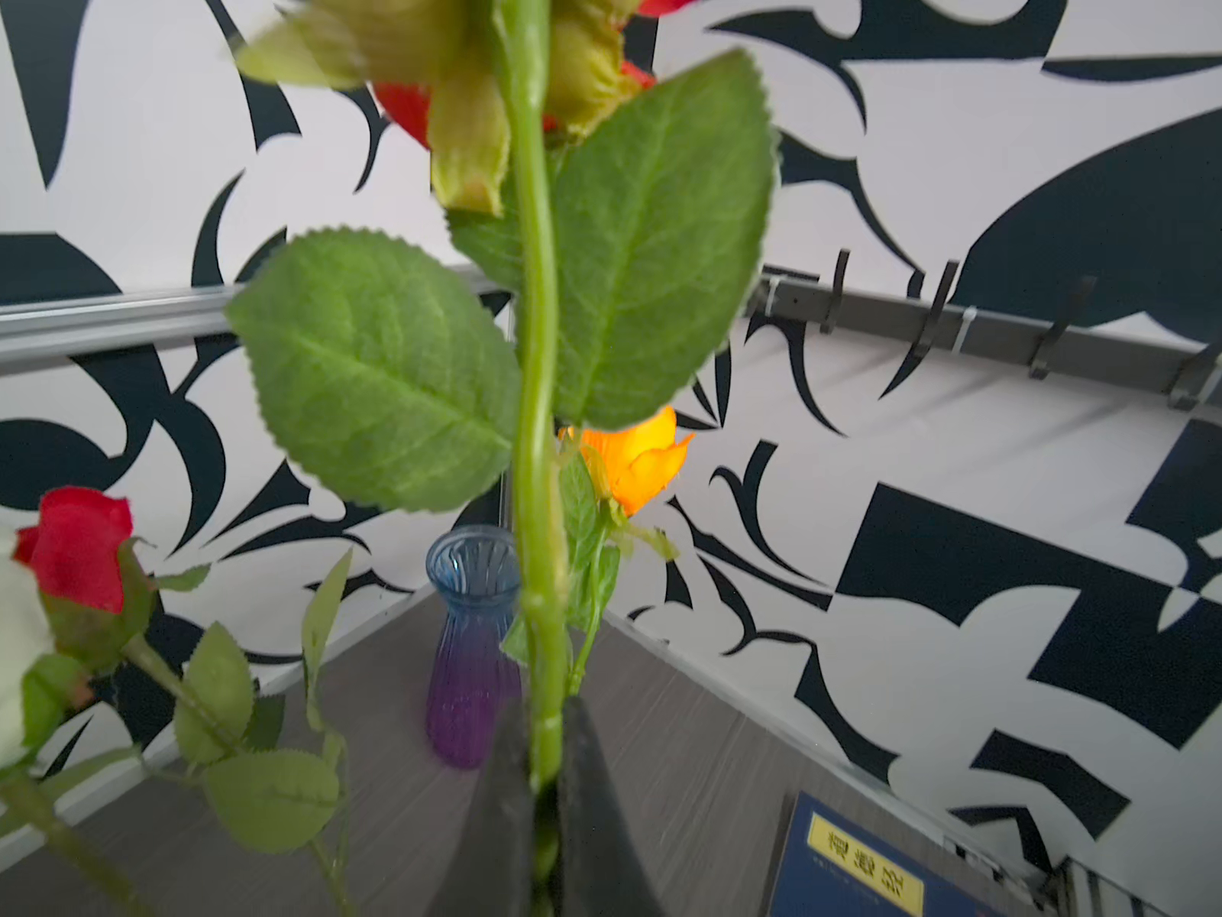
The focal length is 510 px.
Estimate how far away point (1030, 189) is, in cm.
39.6
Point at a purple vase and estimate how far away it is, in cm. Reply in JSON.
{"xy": [466, 562], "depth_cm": 47.9}
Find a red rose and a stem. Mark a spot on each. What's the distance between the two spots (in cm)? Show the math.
Red rose: at (69, 549), depth ≈ 19.0 cm
Stem: at (17, 791), depth ≈ 13.2 cm
Difference in the image plane ≈ 6.2 cm
Depth difference = 19.0 - 13.2 = 5.8 cm
Straight-line distance = √(difference in the image plane² + depth difference²) = √(6.2² + 5.8²) = 8.5 cm
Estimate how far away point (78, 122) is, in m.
0.35
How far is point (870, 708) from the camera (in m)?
0.58
